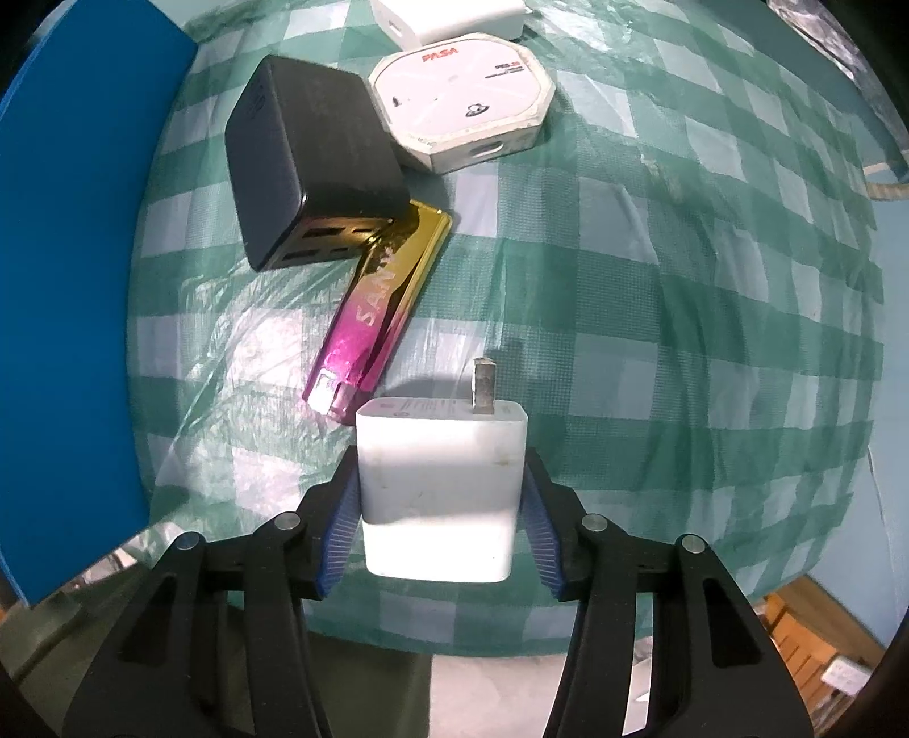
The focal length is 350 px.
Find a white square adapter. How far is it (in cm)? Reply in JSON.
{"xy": [440, 465], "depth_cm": 9.9}
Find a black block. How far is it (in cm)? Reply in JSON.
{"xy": [317, 180], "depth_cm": 7.0}
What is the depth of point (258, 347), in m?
0.125
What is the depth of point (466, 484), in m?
0.099
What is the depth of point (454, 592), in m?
0.131
